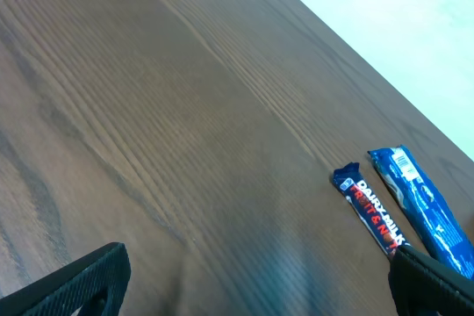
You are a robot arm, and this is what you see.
the blue packet at pixel 416,194 fingertip range:
0.301 metres
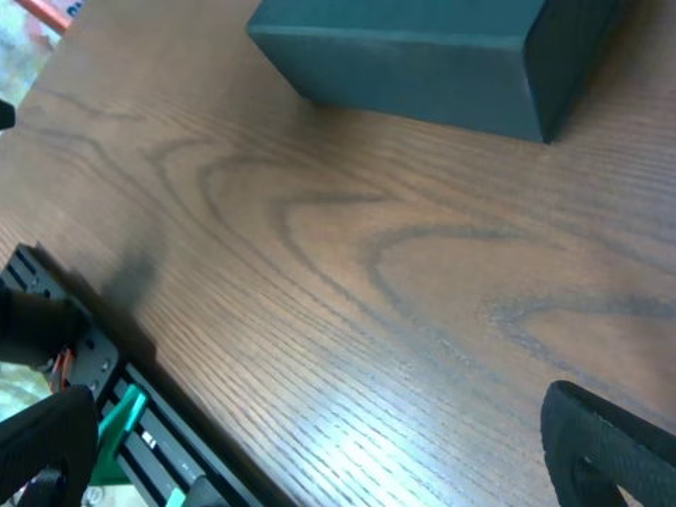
the box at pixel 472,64 fingertip range:
0.199 metres
